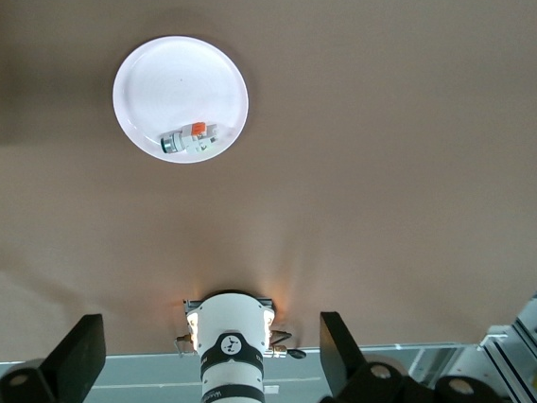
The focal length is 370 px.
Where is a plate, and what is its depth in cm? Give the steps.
Location: (176, 82)
Endpoints: (113, 99), (248, 99)
Apparent size = 248 - 113 = 135 px
Real size ≈ 18.5 cm
Depth = focal length × real size / apparent size = 370 × 18.5 / 135 = 50.7 cm
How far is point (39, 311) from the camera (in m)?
0.780
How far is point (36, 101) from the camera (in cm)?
51.3
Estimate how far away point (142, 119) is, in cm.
52.8
